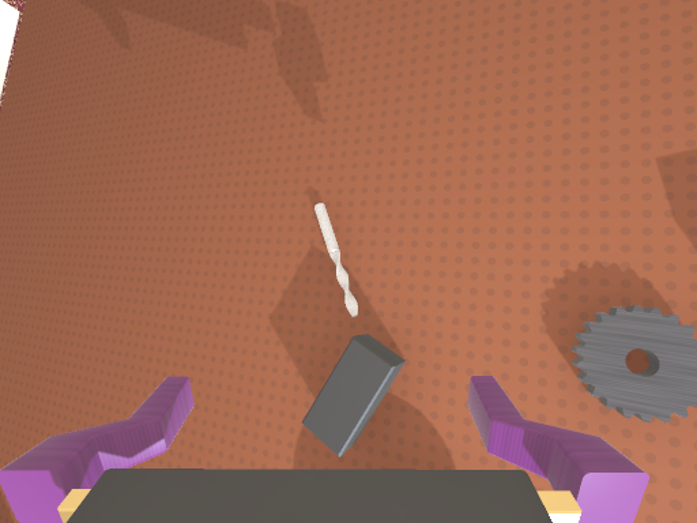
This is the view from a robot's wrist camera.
| deeper of the spot at pixel (226, 296) and the spot at pixel (665, 124) | the spot at pixel (226, 296) |
| the block @ (353, 392) camera distance | 0.20 m |
| the gear @ (662, 373) distance from lens | 0.17 m |
| the spot at pixel (328, 68) compared to the spot at pixel (561, 243), nearer | the spot at pixel (561, 243) |
| the spot at pixel (652, 179) depth value | 0.19 m |
| the spot at pixel (590, 279) depth (from camera) | 0.19 m |
